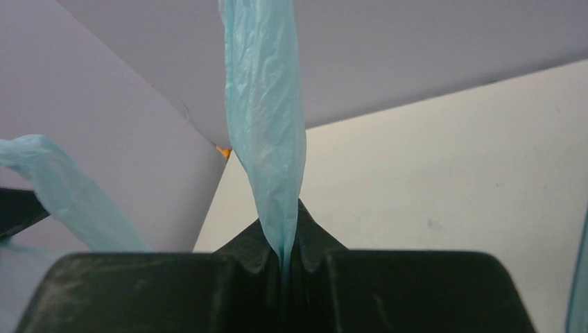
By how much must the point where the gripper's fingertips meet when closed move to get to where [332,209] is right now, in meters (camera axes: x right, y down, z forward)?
(0.074, 0.058, 0.375)

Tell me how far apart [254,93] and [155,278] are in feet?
0.215

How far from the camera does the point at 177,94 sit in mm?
695

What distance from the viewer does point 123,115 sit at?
618 millimetres

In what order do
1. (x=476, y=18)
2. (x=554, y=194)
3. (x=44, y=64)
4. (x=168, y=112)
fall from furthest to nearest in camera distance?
(x=168, y=112) > (x=44, y=64) > (x=476, y=18) > (x=554, y=194)

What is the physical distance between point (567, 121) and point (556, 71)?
10.4 cm

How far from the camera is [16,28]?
19.16 inches

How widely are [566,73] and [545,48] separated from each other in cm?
4.9

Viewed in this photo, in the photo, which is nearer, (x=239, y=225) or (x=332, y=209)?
(x=332, y=209)

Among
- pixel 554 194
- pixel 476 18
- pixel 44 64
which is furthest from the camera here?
pixel 44 64

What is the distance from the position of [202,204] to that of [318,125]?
0.350 m

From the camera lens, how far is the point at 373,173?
1.723 feet

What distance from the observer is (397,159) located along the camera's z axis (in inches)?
20.27

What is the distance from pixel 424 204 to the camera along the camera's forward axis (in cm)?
44.4

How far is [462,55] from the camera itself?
48.8cm

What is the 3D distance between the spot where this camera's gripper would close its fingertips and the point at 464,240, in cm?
33.8

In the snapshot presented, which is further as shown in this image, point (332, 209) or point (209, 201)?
point (209, 201)

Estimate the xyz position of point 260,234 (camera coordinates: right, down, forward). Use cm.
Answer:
(-1.0, 2.1, 9.4)

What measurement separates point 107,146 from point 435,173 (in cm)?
59.4

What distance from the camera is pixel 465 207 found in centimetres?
41.1

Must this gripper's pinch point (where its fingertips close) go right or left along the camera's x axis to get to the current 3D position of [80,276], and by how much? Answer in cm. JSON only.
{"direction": "left", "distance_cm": 1.9}

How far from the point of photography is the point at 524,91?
1.538ft

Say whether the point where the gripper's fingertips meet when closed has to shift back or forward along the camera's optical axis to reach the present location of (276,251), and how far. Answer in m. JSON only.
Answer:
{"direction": "back", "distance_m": 0.066}

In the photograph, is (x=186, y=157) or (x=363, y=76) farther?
(x=186, y=157)

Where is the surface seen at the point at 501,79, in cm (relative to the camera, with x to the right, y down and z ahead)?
(35.9, -14.8, 50.8)

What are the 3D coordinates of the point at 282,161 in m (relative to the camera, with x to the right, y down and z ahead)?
(-0.003, -0.001, 0.089)

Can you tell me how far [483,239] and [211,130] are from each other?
0.628 m
